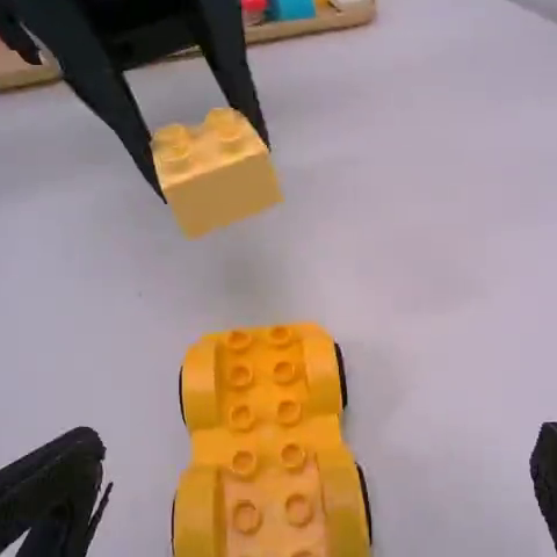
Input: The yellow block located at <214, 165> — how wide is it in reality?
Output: 1.2 inches
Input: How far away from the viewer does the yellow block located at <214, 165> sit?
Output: 5.0 inches
